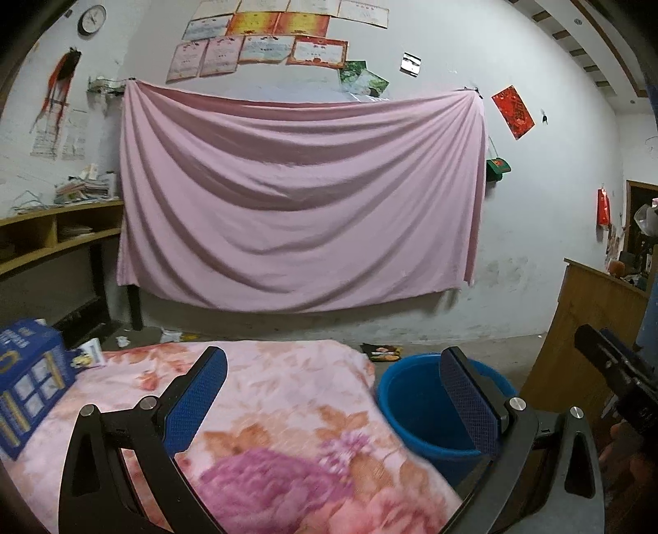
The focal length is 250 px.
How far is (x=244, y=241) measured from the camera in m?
1.032

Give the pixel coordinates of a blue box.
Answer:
(31,378)

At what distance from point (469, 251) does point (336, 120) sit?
2.942 feet

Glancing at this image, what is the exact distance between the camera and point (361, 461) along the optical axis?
0.642 ft

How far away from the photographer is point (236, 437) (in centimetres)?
20.4

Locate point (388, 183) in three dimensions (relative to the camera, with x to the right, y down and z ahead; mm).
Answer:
(260, -424, 1070)

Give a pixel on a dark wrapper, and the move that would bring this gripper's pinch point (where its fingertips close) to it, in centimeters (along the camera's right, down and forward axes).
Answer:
[383,352], offset (27.7, 36.3, 114.5)

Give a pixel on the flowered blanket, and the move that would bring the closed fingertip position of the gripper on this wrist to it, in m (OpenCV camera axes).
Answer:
[288, 411], offset (-0.050, 0.124, 0.136)

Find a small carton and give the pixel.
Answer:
(93, 351)

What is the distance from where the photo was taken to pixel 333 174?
1.023 m

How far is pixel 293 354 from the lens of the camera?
0.375 meters

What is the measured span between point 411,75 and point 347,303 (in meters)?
1.238

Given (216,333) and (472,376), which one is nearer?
(472,376)

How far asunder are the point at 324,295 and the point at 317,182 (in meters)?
0.492

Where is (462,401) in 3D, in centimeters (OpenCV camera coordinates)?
(5.0, 4.7, 7.9)

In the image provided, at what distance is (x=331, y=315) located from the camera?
1.261m

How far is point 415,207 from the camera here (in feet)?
3.576

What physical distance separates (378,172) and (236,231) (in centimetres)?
67.8

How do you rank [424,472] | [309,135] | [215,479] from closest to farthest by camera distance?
[215,479], [424,472], [309,135]

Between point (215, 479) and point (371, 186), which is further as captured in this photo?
point (371, 186)

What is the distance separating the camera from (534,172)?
1.166 m
